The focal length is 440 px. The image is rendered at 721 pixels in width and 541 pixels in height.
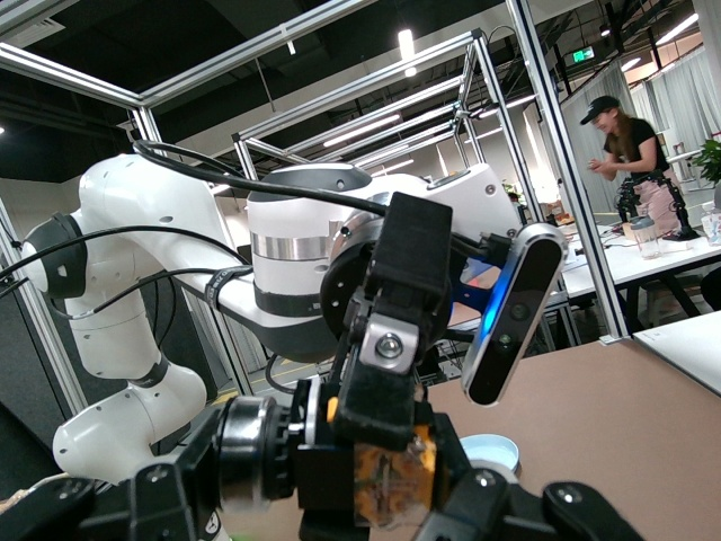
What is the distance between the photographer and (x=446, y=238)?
14.3 centimetres

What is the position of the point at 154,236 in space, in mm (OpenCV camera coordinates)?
(-201, -35, 418)

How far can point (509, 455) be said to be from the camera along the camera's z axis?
0.85 metres

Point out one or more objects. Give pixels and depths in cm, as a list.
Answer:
- tiny black-bodied orange switch [334,408]: 12.2 cm

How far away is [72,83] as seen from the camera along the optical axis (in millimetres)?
1179

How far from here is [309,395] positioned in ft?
0.43

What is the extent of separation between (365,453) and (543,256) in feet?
0.41

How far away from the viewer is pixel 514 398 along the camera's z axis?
109.3 centimetres

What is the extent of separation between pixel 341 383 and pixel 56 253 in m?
0.45

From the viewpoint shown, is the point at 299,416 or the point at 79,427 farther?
the point at 79,427

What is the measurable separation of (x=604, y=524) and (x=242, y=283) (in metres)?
0.33

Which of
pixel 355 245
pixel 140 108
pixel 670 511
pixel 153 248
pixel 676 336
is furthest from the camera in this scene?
pixel 140 108

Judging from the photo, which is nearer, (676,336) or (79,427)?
(79,427)

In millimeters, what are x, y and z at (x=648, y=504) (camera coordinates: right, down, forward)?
(420, 342, 637)

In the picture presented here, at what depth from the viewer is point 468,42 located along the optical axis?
1.61 meters

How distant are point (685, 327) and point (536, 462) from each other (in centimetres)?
64.9

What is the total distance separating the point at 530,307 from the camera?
20.3 cm

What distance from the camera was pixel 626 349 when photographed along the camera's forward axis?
113.6 centimetres
